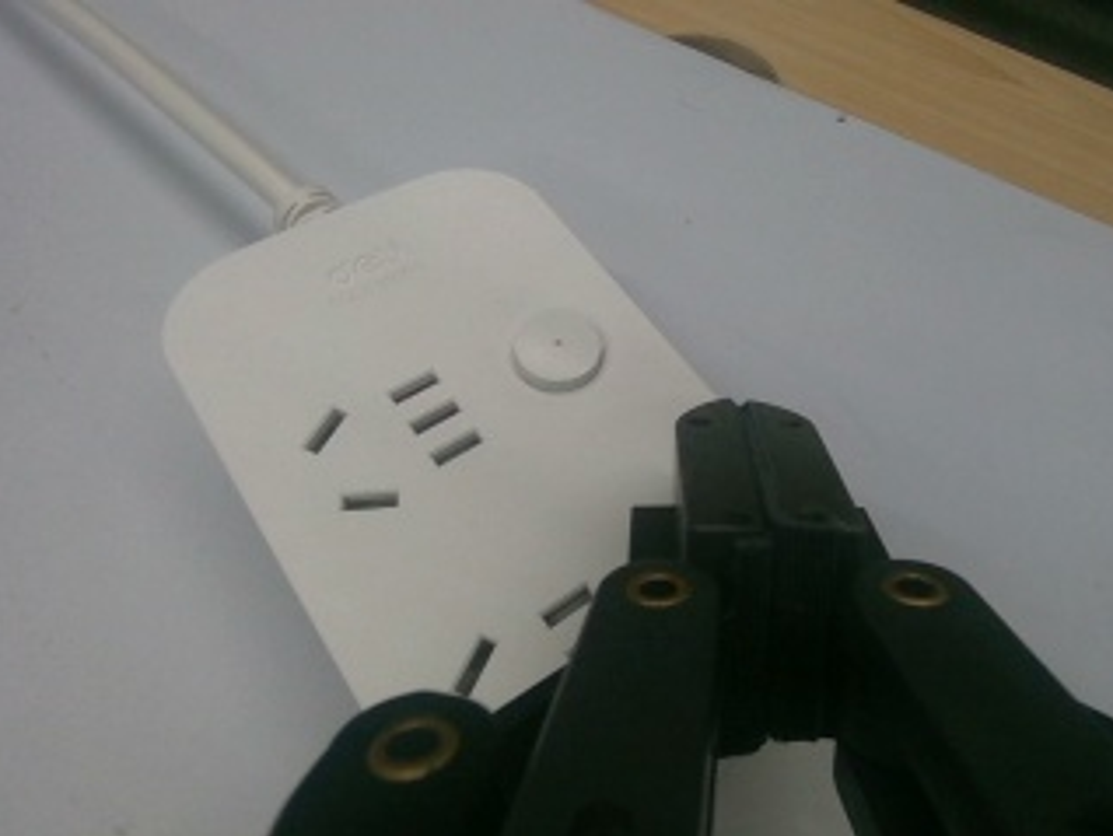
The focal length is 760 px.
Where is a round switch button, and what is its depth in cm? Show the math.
Location: (558, 351)
Opposite edges: (512, 349), (603, 349)
Apparent size = 603 - 512 = 91 px
Real size ~ 1.4 cm
Distance = focal length * real size / apparent size = 760 * 1.4 / 91 = 11.7 cm
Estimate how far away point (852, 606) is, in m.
0.070
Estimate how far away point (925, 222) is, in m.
0.194
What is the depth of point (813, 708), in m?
0.077
